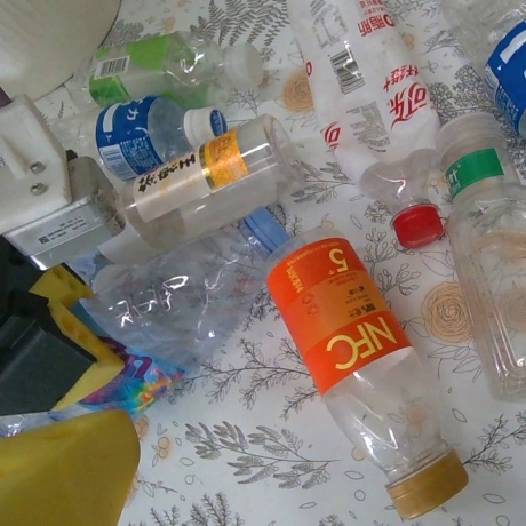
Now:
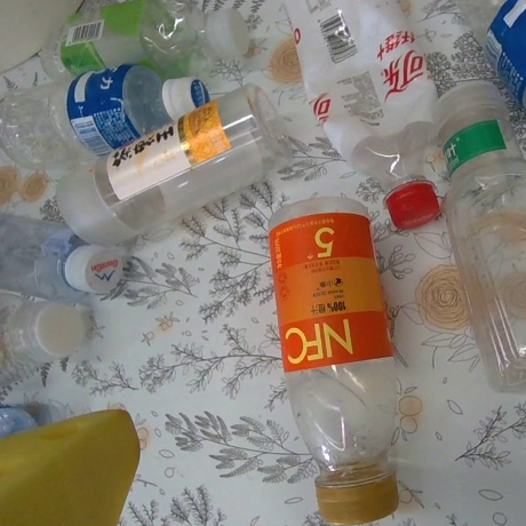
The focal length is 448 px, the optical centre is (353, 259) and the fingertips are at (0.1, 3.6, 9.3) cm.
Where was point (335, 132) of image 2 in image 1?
[345, 158]
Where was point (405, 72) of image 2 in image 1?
[409, 103]
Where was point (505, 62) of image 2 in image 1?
[502, 94]
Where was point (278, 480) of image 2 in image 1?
[293, 486]
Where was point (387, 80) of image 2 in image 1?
[392, 110]
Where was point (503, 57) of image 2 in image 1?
[500, 90]
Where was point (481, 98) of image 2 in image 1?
[481, 128]
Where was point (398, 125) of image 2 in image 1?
[404, 152]
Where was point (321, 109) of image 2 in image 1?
[332, 136]
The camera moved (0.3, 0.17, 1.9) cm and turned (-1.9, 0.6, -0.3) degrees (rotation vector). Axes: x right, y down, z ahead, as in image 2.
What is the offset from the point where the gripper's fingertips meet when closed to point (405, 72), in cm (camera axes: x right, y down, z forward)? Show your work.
Match in image 1: (409, 103)
Lens distortion: small
Corrected for the turn = (409, 103) rotated by (1.9, -0.6, 0.3) degrees = (406, 87)
Parallax in y = 87 - 72 = 15 px
Pixels from centre = 87 - 259 = -172 px
Depth = (focal length * move down - pixels from centre * move ahead) / parallax = (448 * 0.17 - (-172) * 1.9) / 15 = (76.16 - (-326.8)) / 15 = 402.96 / 15 = 26.9 cm
Right of the camera = (x - centre x) * depth / focal length = (405 - 353) * 26.9 / 448 = 3.1 cm
Down from the camera = (y - centre y) * depth / focal length = (72 - 259) * 26.9 / 448 = -11.2 cm
From the fingertips = (right, down, depth) - fingertips = (3.1, -11.2, 26.9) - (0.1, 3.6, 9.3) = (3.0, -14.8, 17.6) cm
Between the fingers? no
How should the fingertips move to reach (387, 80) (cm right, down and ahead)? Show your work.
Match in image 1: (392, 110)
Lens distortion: small
Corrected for the turn = (392, 110) rotated by (1.9, -0.6, 0.3) degrees = (389, 94)
Parallax in y = 94 - 80 = 14 px
Pixels from centre = 94 - 259 = -165 px
Depth = (focal length * move down - pixels from centre * move ahead) / parallax = (448 * 0.17 - (-165) * 1.9) / 14 = (76.16 - (-313.5)) / 14 = 389.66 / 14 = 27.8 cm
Right of the camera = (x - centre x) * depth / focal length = (387 - 353) * 27.8 / 448 = 2.1 cm
Down from the camera = (y - centre y) * depth / focal length = (80 - 259) * 27.8 / 448 = -11.1 cm
From the fingertips = (right, down, depth) - fingertips = (2.1, -11.1, 27.8) - (0.1, 3.6, 9.3) = (2.0, -14.7, 18.5) cm
Between the fingers? no
